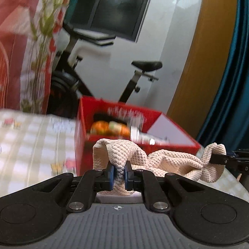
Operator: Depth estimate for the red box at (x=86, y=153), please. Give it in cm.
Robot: Looks like 24.8 cm.
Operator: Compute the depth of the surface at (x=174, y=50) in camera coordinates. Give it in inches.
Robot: Roughly 41.1 in from the viewpoint.
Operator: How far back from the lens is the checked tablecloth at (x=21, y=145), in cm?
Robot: Roughly 31.6 cm.
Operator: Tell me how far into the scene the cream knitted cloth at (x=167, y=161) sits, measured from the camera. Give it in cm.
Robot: I'd estimate 17.5 cm.
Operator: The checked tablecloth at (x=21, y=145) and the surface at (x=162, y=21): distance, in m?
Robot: I'd say 1.511 m.
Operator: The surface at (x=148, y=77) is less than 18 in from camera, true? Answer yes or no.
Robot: No.
